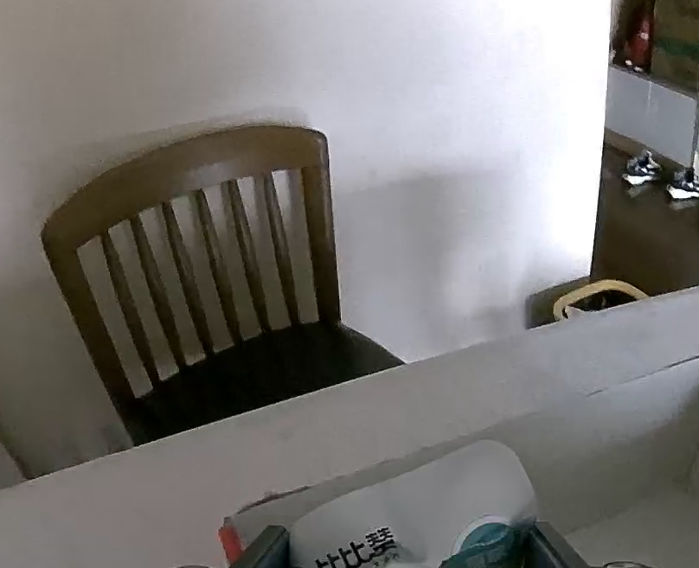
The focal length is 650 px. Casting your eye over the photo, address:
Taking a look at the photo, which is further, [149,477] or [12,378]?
[12,378]

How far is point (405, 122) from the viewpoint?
3.562 feet

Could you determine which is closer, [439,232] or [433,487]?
[433,487]

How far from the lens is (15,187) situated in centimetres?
90.6

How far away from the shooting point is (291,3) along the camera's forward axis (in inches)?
36.51

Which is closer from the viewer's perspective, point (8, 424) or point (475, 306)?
point (8, 424)

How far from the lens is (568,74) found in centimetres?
113.8

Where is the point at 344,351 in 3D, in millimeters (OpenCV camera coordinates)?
(-8, 110, 1060)

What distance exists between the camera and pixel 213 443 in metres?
0.44

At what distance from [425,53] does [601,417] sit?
2.839ft

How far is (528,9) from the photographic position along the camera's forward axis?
41.24 inches

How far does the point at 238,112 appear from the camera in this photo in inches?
38.83

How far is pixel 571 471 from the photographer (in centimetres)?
31.3

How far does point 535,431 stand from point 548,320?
1213 mm

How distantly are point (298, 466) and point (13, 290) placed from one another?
777 millimetres

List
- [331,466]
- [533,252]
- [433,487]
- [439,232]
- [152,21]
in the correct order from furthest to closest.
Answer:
1. [533,252]
2. [439,232]
3. [152,21]
4. [331,466]
5. [433,487]

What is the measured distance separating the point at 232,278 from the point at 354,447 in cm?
67.7

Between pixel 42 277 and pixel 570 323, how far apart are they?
838 millimetres

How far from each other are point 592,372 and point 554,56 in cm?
83.6

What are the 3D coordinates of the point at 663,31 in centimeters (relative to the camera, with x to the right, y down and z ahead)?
(124.9, -109.3, 231.1)

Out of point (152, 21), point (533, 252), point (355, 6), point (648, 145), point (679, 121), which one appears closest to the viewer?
point (152, 21)

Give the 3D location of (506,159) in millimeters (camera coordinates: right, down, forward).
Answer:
(292, -241, 1190)

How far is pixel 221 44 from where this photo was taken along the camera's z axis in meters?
0.92
